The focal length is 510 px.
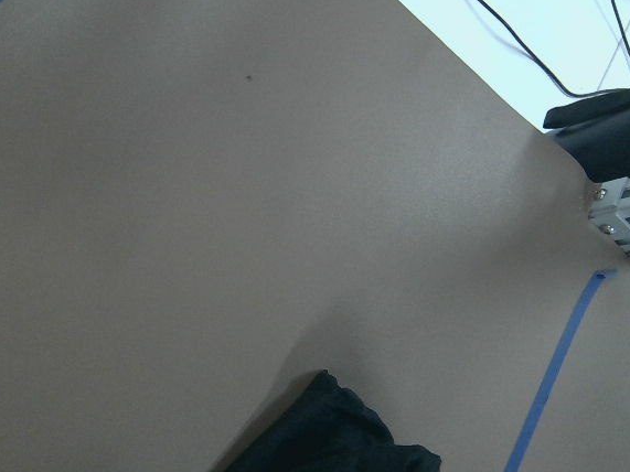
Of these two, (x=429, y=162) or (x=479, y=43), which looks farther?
(x=479, y=43)

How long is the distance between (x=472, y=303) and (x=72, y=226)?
0.24 meters

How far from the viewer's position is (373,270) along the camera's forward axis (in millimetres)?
313

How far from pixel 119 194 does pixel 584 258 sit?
1.052 feet

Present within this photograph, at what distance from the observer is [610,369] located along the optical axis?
0.37 meters

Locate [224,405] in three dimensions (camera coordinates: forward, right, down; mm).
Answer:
(268, -47, 89)

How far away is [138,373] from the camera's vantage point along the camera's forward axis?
0.837ft

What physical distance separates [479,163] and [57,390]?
28.8 centimetres

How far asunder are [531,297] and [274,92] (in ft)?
0.73

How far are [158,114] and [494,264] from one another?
0.766 feet

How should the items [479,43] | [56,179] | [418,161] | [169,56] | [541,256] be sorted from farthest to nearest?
[479,43]
[541,256]
[418,161]
[169,56]
[56,179]

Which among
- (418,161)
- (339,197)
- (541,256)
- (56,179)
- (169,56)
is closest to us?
(56,179)

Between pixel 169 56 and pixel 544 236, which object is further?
pixel 544 236

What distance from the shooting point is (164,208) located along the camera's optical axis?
0.27 m

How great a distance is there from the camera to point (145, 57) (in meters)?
0.28

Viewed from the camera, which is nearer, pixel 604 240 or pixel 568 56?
pixel 604 240

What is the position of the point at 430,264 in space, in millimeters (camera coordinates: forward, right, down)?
(329, 74, 18)

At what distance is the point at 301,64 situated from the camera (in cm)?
31.5

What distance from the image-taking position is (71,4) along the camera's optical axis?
269 millimetres

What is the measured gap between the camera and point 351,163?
1.043 ft

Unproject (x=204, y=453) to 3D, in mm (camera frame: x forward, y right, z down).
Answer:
(260, -56, 111)

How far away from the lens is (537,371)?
0.35 meters
